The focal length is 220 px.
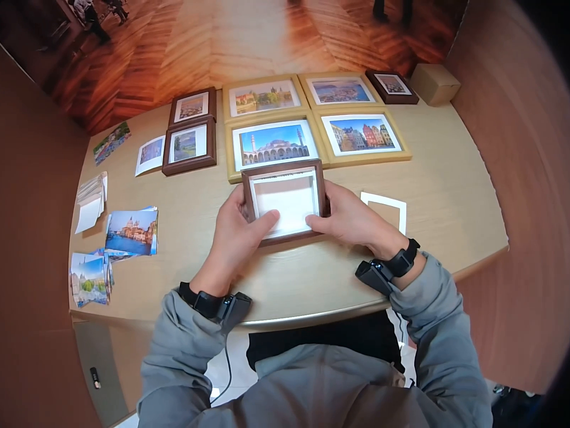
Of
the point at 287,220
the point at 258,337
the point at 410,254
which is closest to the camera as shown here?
the point at 410,254

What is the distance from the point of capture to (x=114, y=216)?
39.8 centimetres

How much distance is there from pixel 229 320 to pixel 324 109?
46.1 centimetres

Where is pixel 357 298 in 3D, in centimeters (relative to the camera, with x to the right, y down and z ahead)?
(12.8, 14.3, 34.4)

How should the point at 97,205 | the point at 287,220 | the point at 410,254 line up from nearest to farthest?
the point at 410,254 < the point at 287,220 < the point at 97,205

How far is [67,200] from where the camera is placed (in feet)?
1.280

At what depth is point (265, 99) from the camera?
0.478 m

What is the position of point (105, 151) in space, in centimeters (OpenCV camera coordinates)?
(-51.9, -19.0, 46.4)

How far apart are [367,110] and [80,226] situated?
0.769m

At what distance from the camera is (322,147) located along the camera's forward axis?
1.373 ft

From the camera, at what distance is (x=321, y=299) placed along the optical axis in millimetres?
349

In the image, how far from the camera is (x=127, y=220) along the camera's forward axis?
1.287 ft

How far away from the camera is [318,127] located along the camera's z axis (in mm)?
436

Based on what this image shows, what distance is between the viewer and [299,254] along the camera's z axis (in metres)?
0.374

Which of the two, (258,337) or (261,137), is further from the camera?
(258,337)

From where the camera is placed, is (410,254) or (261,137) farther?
(261,137)

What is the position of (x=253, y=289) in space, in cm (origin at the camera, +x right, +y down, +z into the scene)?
(-5.2, 12.9, 35.9)

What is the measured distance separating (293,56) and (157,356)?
0.688m

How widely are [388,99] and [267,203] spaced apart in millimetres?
426

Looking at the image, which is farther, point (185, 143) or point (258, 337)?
point (258, 337)

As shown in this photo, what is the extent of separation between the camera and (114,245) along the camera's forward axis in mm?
378

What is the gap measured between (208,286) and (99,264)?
0.314 metres

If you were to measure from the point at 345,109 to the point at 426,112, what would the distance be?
272 millimetres
